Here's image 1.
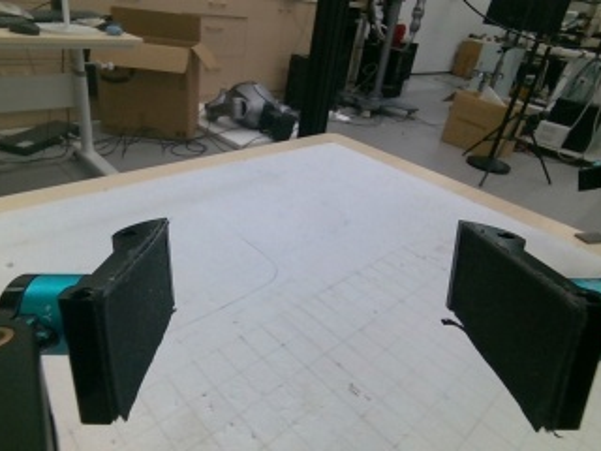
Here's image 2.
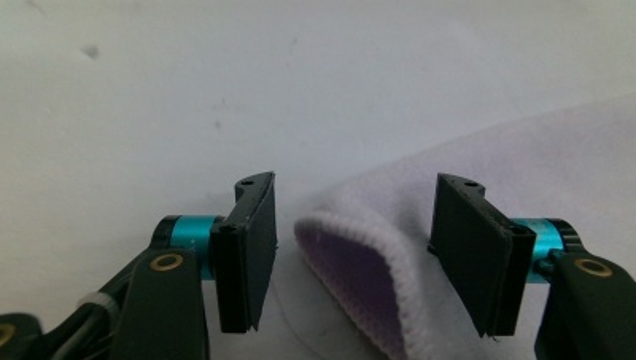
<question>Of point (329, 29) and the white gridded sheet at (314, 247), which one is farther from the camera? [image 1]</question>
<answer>Point (329, 29).</answer>
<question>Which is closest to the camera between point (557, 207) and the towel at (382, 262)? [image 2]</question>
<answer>The towel at (382, 262).</answer>
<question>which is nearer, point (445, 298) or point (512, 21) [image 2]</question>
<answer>Point (445, 298).</answer>
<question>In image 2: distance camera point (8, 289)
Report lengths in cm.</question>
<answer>8.9cm.</answer>
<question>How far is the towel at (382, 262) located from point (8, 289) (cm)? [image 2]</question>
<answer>9.7cm.</answer>
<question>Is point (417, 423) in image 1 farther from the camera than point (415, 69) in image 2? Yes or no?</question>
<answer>Yes.</answer>
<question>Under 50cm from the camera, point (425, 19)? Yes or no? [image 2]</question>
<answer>Yes.</answer>
